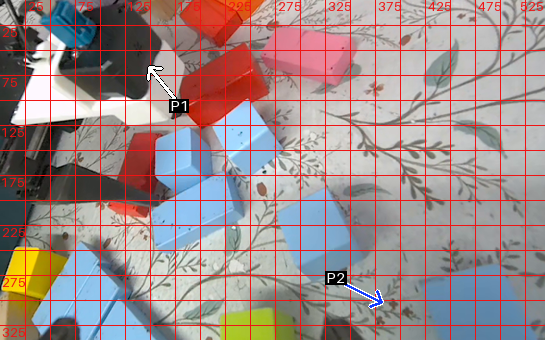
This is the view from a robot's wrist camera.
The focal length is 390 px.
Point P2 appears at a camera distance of 0.215 meters.
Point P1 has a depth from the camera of 0.170 meters.
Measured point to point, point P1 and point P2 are 0.156 meters apart.
